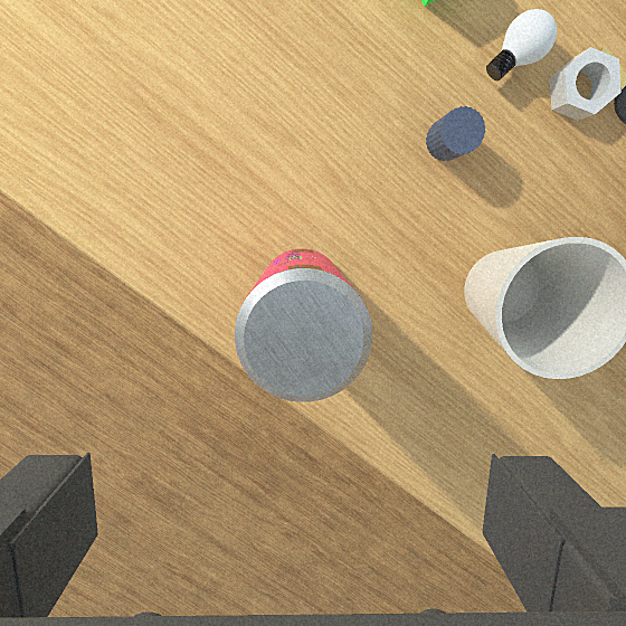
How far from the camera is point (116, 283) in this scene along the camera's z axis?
0.952m

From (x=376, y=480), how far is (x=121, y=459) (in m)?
0.593

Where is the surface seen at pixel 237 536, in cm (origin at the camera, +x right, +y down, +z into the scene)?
(-18.1, 53.6, 108.1)

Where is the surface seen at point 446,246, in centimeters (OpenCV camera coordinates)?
(8.8, -4.4, 29.7)

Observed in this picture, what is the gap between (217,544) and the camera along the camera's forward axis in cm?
108.4

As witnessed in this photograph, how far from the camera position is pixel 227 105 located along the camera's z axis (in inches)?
10.87

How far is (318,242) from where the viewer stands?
0.294m

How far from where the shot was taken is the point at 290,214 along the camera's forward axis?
0.952ft

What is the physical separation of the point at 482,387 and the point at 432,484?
0.082m

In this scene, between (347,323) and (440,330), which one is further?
(440,330)

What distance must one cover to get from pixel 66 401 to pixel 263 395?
0.437m

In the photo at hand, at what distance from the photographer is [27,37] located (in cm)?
26.5

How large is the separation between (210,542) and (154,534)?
0.439ft

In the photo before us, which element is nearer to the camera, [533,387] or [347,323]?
[347,323]

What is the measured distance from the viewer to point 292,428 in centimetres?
103.0

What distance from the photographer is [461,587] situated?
3.707 feet

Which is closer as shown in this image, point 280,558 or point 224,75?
point 224,75

